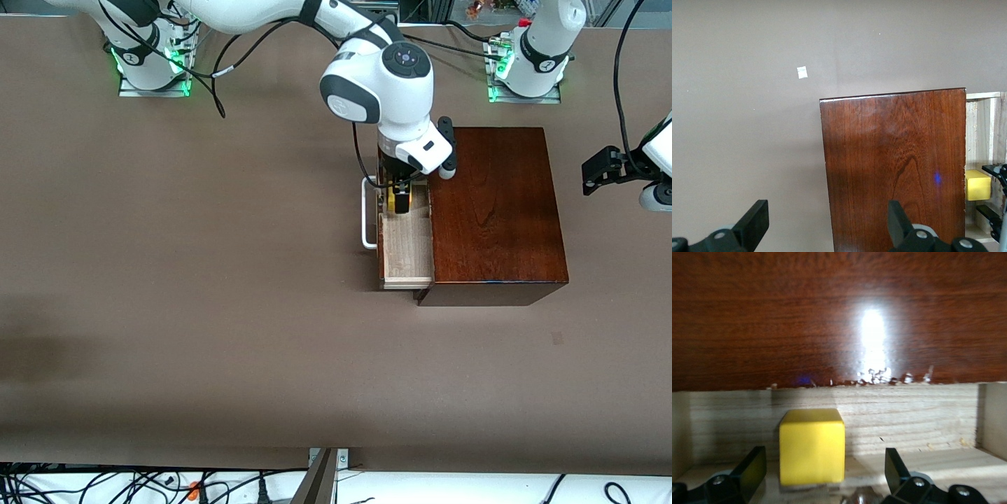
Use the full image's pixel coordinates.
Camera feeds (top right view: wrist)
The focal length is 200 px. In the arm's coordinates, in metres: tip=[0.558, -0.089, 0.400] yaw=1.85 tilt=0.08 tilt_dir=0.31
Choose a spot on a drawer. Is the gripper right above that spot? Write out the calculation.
Drawer: pixel (984, 132)
Spot straight below the gripper: (835, 144)
Gap right in the picture ≈ 0.318 m
Gap up in the picture ≈ 0.005 m
Picture right, in the arm's axes = (cos(yaw), sin(yaw)) = (cos(1.85), sin(1.85)) = (-0.276, 0.961)
Picture up, in the arm's axes = (-sin(yaw), cos(yaw)) = (-0.961, -0.276)
Move = gap right · picture right + gap up · picture up = 0.318 · (-0.276, 0.961) + 0.005 · (-0.961, -0.276) = (-0.093, 0.304) m
New position = tip + move = (0.558, -0.089) + (-0.093, 0.304) = (0.465, 0.215) m
Distance to move = √((-0.093)² + 0.304²) = 0.318 m
Lined up (within 0.02 m)? 0.318 ≥ 0.02, so no
